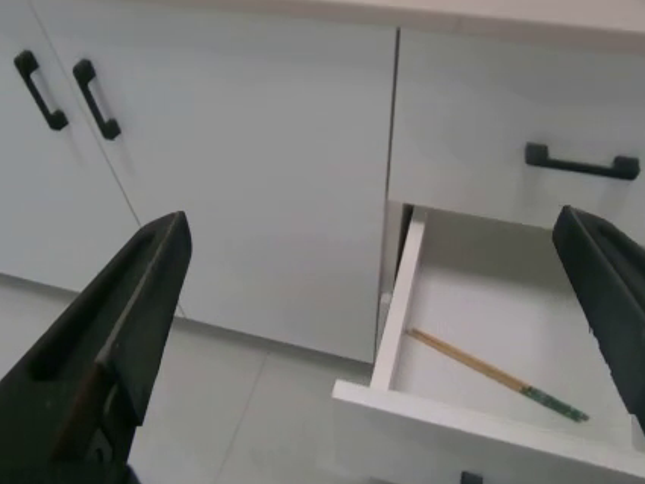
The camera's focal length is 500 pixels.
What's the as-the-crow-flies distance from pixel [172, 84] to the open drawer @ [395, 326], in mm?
359 millimeters
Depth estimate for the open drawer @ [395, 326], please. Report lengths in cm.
54.5 centimeters
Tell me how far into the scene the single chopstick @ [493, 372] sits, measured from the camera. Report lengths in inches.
25.4 inches
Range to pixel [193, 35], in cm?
49.4 centimeters
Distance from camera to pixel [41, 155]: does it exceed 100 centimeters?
nope
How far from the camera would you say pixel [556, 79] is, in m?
0.430 meters
